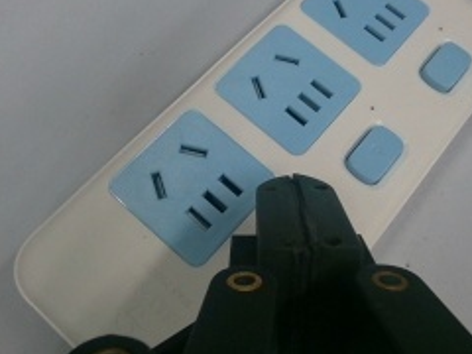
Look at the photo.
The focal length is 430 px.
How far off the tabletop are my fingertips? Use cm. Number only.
3.4
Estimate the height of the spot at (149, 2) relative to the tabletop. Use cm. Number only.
0.0
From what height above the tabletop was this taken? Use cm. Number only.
14.2
